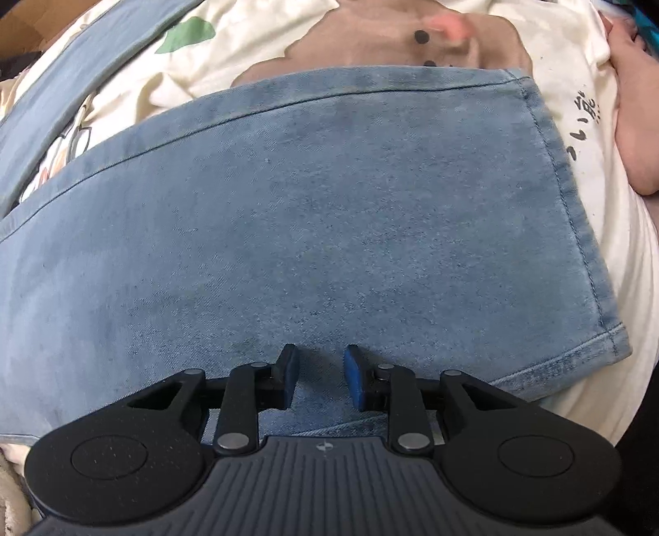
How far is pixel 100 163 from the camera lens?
0.174 m

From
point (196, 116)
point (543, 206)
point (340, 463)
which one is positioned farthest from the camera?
point (196, 116)

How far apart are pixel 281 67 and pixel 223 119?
5.2 centimetres

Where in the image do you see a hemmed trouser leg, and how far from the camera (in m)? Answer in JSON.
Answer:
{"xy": [330, 231], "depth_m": 0.156}

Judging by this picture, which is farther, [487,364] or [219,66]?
[219,66]

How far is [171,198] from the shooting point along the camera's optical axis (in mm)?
168

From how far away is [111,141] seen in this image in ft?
0.559

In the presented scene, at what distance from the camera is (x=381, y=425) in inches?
5.34

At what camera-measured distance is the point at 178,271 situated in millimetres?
167

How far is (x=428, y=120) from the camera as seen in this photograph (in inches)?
5.83

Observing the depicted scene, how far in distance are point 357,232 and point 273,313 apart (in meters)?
0.061

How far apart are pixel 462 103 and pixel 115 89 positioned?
0.295 meters

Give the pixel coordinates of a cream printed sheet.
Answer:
(610, 264)

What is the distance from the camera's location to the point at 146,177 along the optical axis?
170 millimetres

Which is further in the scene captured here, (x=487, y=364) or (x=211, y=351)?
(x=211, y=351)

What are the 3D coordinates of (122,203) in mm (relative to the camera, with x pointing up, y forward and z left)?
(60, 173, 140)

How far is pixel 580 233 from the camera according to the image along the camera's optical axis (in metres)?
0.131

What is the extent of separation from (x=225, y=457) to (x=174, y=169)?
177 millimetres

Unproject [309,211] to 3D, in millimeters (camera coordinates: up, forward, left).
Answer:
(42, 158, 7)
